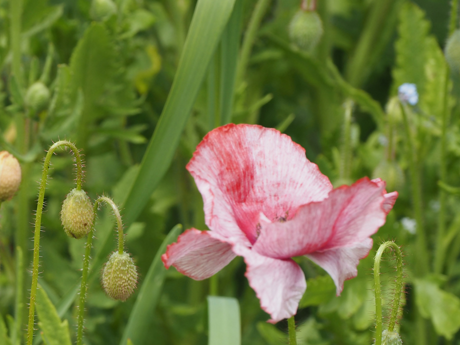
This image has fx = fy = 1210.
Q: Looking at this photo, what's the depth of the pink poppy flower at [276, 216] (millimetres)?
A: 332 millimetres
